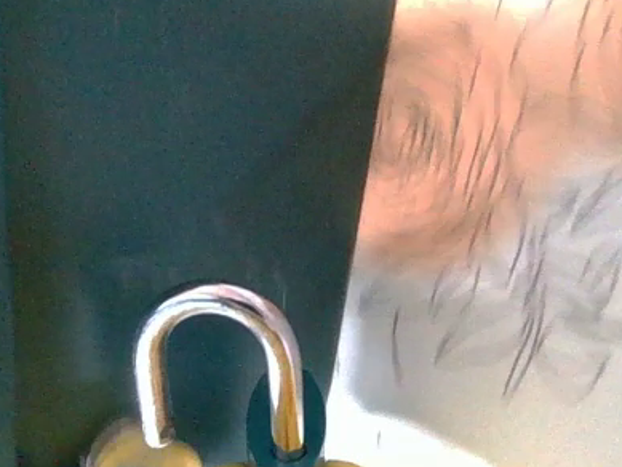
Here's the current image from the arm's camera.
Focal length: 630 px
depth from camera for the padlock at [290, 400]
A) 1.8 in B) 3.1 in C) 5.4 in
B
What's the z-distance of the table at [590, 328] from the camera?
A) 1.3 in B) 3.2 in C) 0.8 in D) 2.0 in
B
is the camera less than 1.4 in away from point [261, 456]
A) No B) Yes
A
